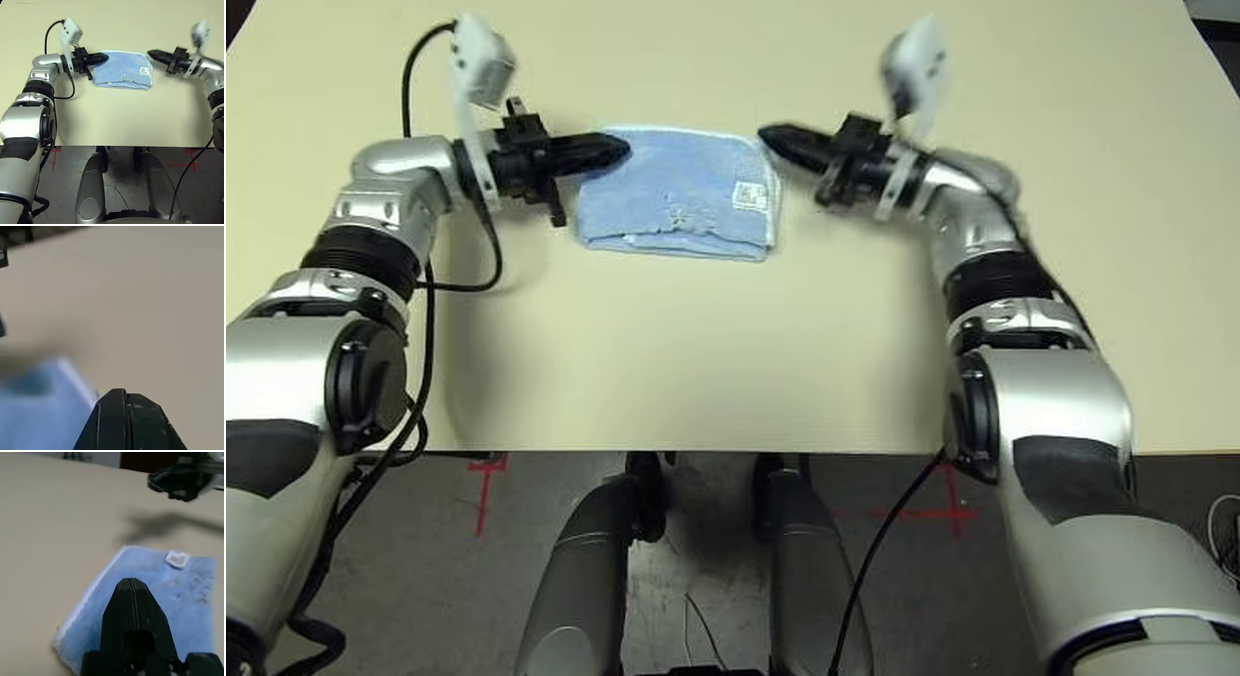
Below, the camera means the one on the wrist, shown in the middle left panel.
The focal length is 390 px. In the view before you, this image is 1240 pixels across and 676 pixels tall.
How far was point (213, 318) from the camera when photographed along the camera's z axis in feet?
1.14

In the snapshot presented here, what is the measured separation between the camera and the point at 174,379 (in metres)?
0.28

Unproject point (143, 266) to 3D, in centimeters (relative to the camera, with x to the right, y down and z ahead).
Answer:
(3.8, -8.6, 49.0)

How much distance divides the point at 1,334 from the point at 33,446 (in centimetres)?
8.1

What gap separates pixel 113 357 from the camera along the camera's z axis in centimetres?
31.0

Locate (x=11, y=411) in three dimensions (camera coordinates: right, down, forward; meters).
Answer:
(-0.067, 0.049, 0.253)

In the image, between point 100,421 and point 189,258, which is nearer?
point 100,421

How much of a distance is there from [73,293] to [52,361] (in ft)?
0.46

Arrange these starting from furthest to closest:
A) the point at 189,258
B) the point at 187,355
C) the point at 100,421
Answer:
the point at 189,258, the point at 187,355, the point at 100,421

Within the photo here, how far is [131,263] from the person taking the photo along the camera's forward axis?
19.83 inches

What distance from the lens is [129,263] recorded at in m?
0.51

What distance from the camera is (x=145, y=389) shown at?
26.9cm

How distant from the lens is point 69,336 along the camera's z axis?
0.35 m

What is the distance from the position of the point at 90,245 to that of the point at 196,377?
38.3 cm

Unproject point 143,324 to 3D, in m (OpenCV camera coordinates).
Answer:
(0.027, -0.011, 0.353)

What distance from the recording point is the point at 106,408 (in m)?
0.11

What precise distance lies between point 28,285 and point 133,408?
1.310 feet

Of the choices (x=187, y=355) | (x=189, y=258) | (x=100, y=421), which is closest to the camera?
(x=100, y=421)

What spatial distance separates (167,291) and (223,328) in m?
0.10

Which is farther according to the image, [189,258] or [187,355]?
[189,258]

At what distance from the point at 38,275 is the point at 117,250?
4.86 inches

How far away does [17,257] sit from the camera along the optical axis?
1.985ft
